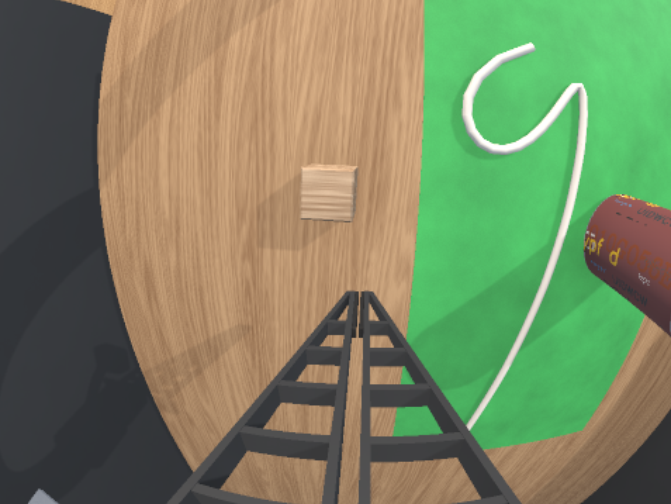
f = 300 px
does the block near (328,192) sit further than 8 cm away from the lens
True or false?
True
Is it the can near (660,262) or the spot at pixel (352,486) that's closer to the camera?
The can near (660,262)
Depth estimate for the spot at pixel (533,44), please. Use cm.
13.8 cm
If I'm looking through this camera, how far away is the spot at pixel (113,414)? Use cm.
36.4 cm
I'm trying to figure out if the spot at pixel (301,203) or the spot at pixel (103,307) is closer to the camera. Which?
The spot at pixel (301,203)
